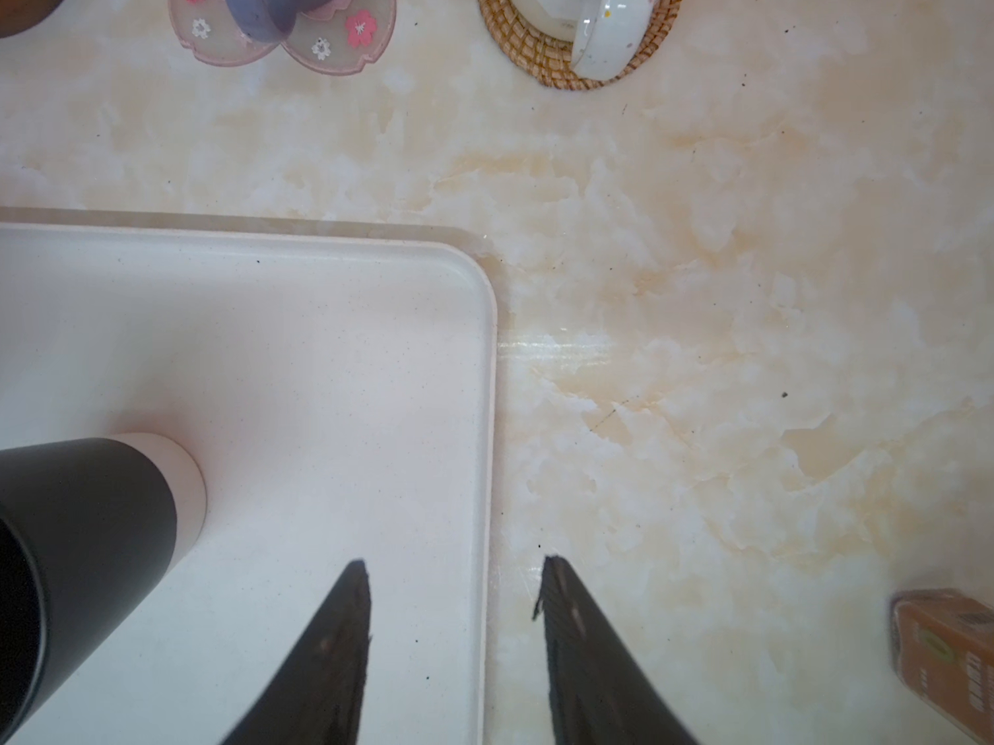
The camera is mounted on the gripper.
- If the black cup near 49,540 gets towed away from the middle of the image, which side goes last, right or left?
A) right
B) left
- A
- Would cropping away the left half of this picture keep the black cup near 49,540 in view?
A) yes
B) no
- B
